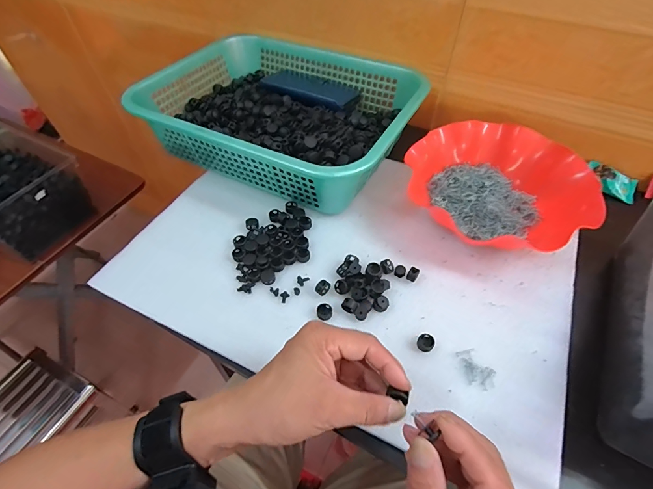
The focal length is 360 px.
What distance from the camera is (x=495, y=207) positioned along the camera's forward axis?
0.479 meters

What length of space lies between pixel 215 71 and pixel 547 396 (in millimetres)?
684

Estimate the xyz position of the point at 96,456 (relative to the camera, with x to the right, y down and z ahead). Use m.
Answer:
(-0.167, 0.154, 0.262)

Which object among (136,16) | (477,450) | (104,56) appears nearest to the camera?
(477,450)

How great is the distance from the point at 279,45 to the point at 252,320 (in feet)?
1.666

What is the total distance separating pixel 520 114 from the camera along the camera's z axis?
0.571 m

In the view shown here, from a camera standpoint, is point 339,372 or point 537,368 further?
point 537,368

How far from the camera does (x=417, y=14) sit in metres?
0.530

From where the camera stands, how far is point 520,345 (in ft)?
1.248

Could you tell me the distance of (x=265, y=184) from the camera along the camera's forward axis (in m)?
0.507

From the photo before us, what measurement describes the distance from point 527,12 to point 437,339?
441 mm

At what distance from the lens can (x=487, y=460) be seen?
0.211 meters

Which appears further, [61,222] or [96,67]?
[96,67]

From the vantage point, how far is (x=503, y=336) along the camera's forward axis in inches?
15.24

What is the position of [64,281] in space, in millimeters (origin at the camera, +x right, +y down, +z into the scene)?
(-638, 89, 878)

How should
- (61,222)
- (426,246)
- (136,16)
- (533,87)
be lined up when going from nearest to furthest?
1. (426,246)
2. (533,87)
3. (61,222)
4. (136,16)

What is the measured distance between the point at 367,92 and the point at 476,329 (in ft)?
1.403

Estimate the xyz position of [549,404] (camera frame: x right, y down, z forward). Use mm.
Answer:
(211, 151, 342)

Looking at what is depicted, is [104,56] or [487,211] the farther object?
[104,56]

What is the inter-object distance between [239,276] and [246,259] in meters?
0.023

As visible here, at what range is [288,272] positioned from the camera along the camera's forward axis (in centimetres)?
43.7

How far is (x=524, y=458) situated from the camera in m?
0.313

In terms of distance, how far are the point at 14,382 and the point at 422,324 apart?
934mm
